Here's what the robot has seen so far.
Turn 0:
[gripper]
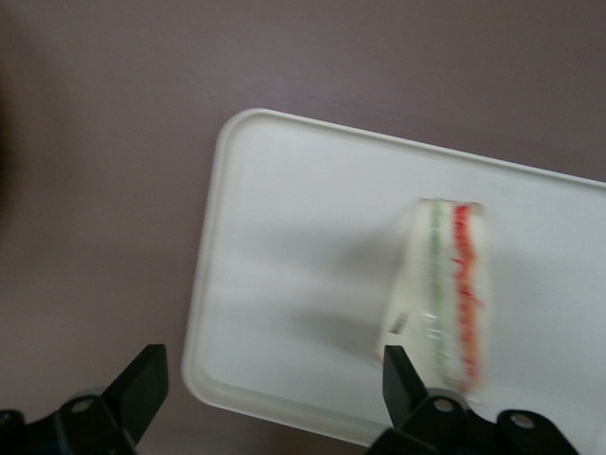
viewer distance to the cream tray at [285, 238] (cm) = 31.1
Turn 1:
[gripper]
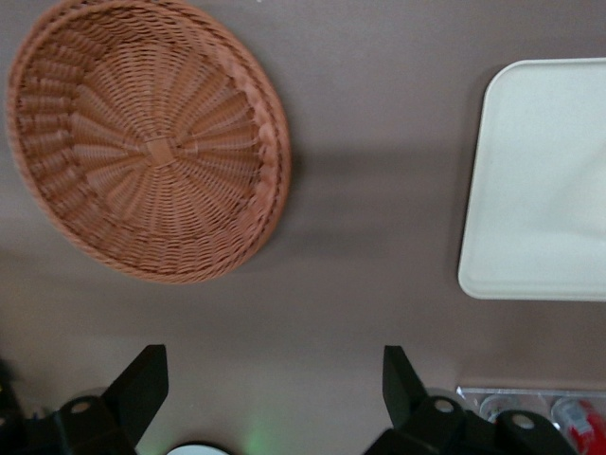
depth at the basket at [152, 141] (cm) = 40.4
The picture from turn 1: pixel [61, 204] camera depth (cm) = 41.3
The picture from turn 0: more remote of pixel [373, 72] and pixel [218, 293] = pixel [218, 293]
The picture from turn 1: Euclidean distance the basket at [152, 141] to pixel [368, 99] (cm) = 23.9
